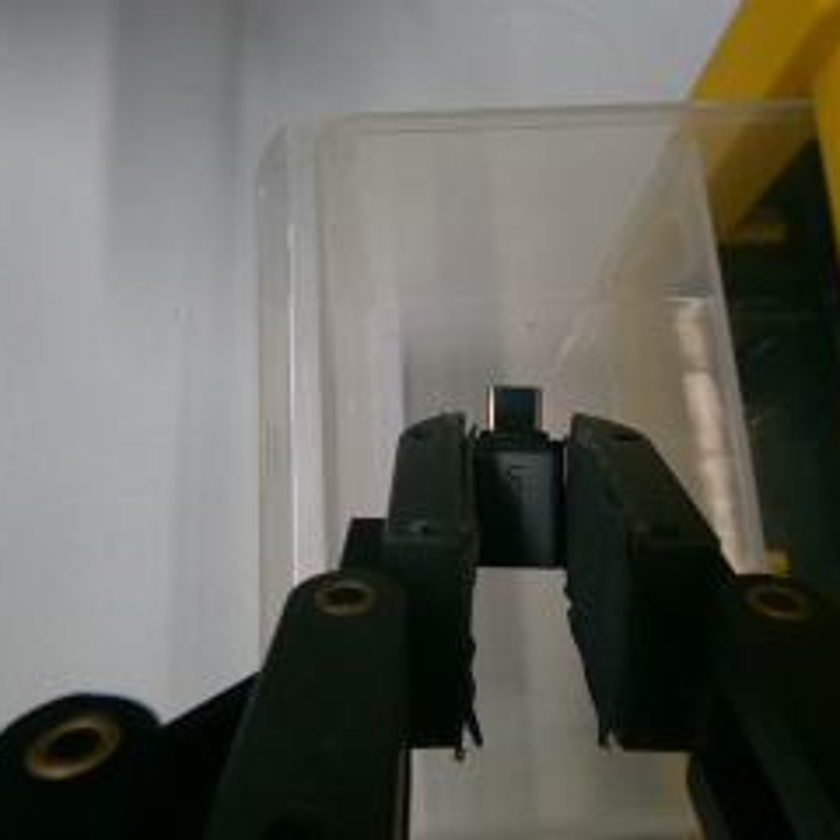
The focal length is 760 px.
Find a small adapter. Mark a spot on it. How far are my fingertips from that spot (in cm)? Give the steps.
Where the fingertips would meet: at (499, 464), depth ≈ 11.2 cm
Small adapter: at (516, 477), depth ≈ 9.7 cm
Ahead = object depth − fingertip depth = 9.7 − 11.2 = -1.5 cm
Right of the fingertips ≈ 0.1 cm
Down from the fingertips ≈ 0.1 cm
Distance = √(ahead² + right² + down²) = √((-1.5)² + 0.1² + 0.1²) = 1.5 cm
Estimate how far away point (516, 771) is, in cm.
20.7
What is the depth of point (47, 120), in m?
0.25
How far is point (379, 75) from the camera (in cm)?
25.9
